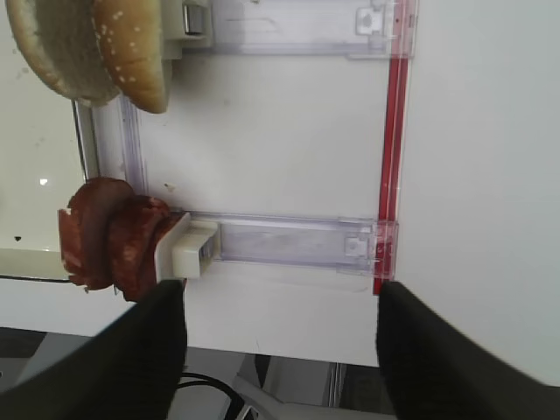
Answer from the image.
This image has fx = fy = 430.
What is the distance between pixel (x=169, y=157) and pixel (x=477, y=273), measured point to point?
A. 0.209 meters B. 0.341 meters
=> A. 0.209 meters
How far is pixel (x=248, y=302) from me, looking through this camera?
A. 0.301 meters B. 0.181 meters
=> A. 0.301 meters
Pixel (x=241, y=364) and pixel (x=75, y=262): which is further from the camera?
A. pixel (x=75, y=262) B. pixel (x=241, y=364)
=> B. pixel (x=241, y=364)
Between pixel (x=345, y=356) and pixel (x=260, y=370), which is at greater depth?
A. pixel (x=260, y=370) B. pixel (x=345, y=356)
=> A. pixel (x=260, y=370)
depth from camera for pixel (x=477, y=273)
A. 0.269 meters B. 0.498 meters
=> A. 0.269 meters
Please report the distance between the lens and pixel (x=169, y=157).
A. 0.414 meters B. 0.277 meters C. 0.618 meters
=> B. 0.277 meters
Estimate the true distance between pixel (x=75, y=262) and pixel (x=248, y=302).
A. 0.121 meters B. 0.057 meters
=> A. 0.121 meters
